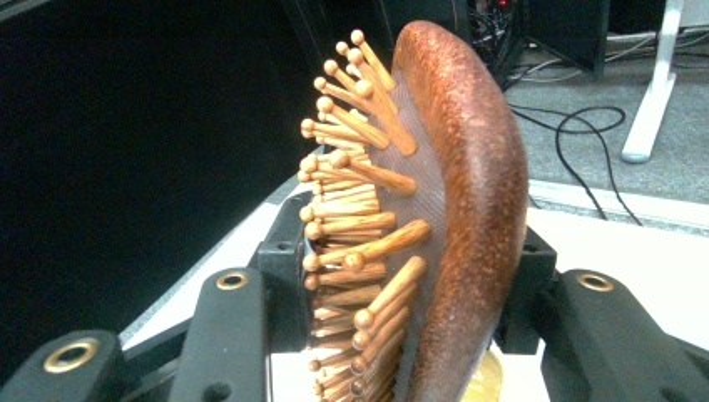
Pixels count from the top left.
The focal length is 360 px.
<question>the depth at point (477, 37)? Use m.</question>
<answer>1.49</answer>
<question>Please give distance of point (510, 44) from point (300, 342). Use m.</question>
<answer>1.85</answer>
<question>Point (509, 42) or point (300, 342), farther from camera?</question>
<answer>point (509, 42)</answer>
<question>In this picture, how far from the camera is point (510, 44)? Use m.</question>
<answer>1.62</answer>
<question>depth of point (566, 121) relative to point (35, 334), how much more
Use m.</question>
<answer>0.44</answer>
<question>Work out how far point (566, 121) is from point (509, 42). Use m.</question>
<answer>0.47</answer>
